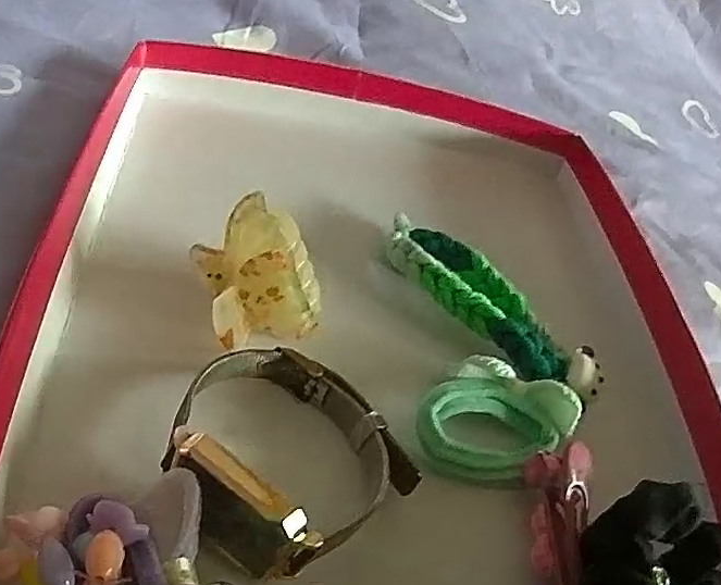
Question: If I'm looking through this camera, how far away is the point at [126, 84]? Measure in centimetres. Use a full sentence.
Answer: The camera is separated from the point at [126, 84] by 25 centimetres.

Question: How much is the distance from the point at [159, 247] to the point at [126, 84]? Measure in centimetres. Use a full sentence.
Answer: The estimated distance from the point at [126, 84] to the point at [159, 247] is 8 centimetres.

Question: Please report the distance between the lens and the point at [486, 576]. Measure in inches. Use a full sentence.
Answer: The distance between the lens and the point at [486, 576] is 6 inches.

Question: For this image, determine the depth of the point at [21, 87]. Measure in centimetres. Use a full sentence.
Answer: The point at [21, 87] is at a depth of 24 centimetres.

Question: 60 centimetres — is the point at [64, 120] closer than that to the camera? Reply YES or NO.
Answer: YES

